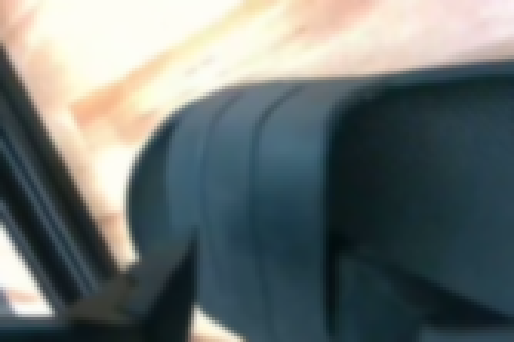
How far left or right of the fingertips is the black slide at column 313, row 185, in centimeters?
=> Roughly 1.2 cm to the right for the black slide at column 313, row 185.
